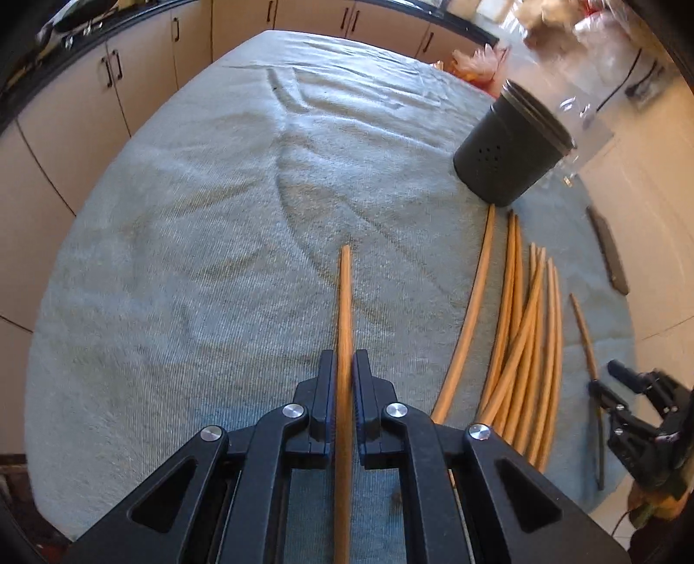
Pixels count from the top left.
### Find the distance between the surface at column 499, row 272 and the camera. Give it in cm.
The surface at column 499, row 272 sits about 18.2 cm away.

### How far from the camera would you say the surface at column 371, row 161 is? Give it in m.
It's roughly 0.190 m from the lens.

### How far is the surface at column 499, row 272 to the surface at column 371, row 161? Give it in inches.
roughly 5.2 in

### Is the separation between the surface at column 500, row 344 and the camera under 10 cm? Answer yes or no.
no

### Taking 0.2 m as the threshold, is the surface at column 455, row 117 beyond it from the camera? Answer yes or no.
yes

